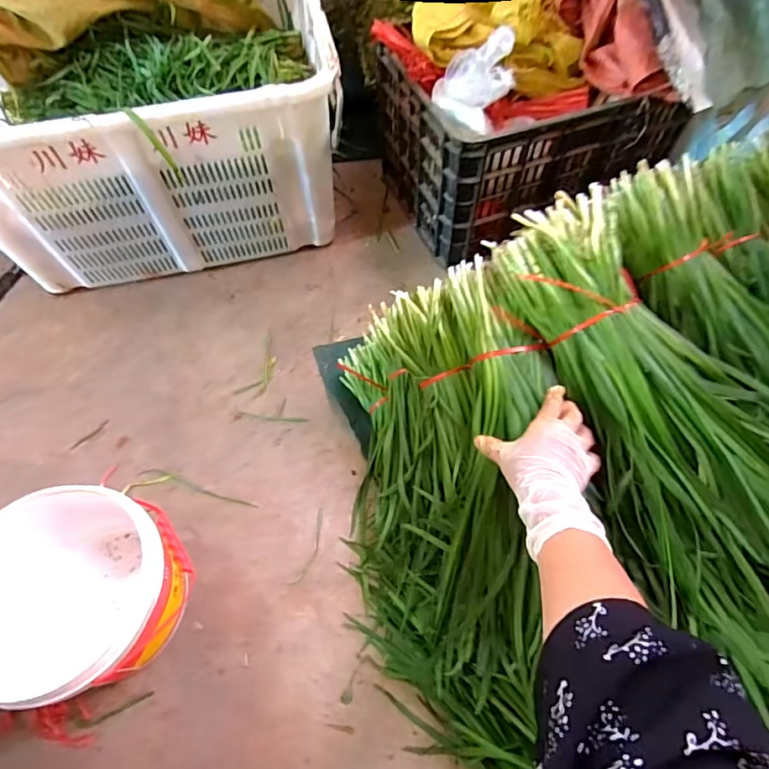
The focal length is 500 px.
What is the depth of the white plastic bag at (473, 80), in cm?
76.7
